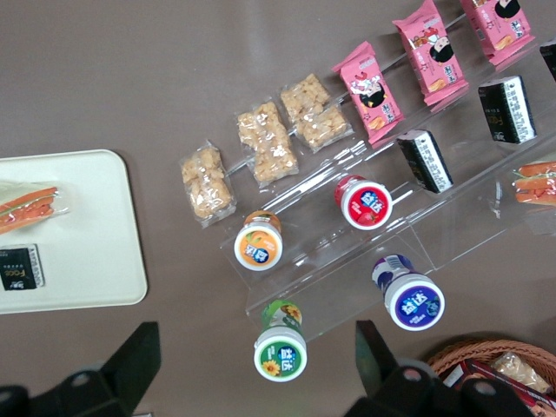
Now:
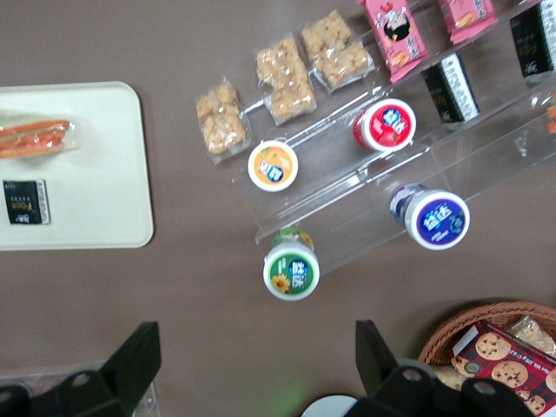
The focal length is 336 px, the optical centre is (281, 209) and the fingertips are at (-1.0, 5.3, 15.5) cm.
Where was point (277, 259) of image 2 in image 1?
[266, 347]
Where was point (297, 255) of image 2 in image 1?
[285, 342]
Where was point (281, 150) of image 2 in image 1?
[266, 234]
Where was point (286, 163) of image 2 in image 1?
[271, 246]
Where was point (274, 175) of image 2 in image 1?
[259, 257]
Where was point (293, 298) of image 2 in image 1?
[283, 379]
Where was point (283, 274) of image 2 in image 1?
[273, 359]
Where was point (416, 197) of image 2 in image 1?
[394, 282]
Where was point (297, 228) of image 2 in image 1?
[285, 301]
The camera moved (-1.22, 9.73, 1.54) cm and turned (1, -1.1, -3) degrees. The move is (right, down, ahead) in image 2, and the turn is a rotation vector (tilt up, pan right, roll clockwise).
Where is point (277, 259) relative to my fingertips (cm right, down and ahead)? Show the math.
Same point in image 1: (266, 347)
Lens distortion: small
With the camera's turn undone = (266, 347) rotated by (-1, 1.1, 3) degrees = (265, 353)
Disparity in y = 353 - 259 = 94 px
Pixels from centre = 353 - 209 = 144 px
Depth = (focal length * move down - pixels from centre * move ahead) / disparity = (336 * 9.73 - 144 * 1.54) / 94 = (3269.28 - 221.76) / 94 = 3047.52 / 94 = 32.4 cm
Right of the camera = (x - centre x) * depth / focal length = (277 - 281) * 32.4 / 336 = -0.4 cm
Down from the camera = (y - centre y) * depth / focal length = (259 - 209) * 32.4 / 336 = 4.8 cm
Offset = (right, down, depth) - fingertips = (-0.4, 4.8, 32.4) - (-1.0, 5.3, 15.5) = (0.6, -0.5, 16.9) cm
Between the fingers? no
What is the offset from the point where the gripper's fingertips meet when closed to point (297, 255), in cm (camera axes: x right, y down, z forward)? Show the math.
Same point in image 1: (285, 342)
Lens distortion: small
With the camera's turn undone = (285, 342) rotated by (-1, 1.1, 3) degrees = (284, 349)
Disparity in y = 349 - 255 = 94 px
Pixels from centre = 349 - 209 = 140 px
Depth = (focal length * move down - pixels from centre * move ahead) / disparity = (336 * 9.73 - 140 * 1.54) / 94 = (3269.28 - 215.6) / 94 = 3053.68 / 94 = 32.5 cm
Right of the camera = (x - centre x) * depth / focal length = (297 - 281) * 32.5 / 336 = 1.5 cm
Down from the camera = (y - centre y) * depth / focal length = (255 - 209) * 32.5 / 336 = 4.4 cm
Offset = (right, down, depth) - fingertips = (1.5, 4.4, 32.5) - (-1.0, 5.3, 15.5) = (2.5, -0.9, 17.0) cm
Between the fingers? no
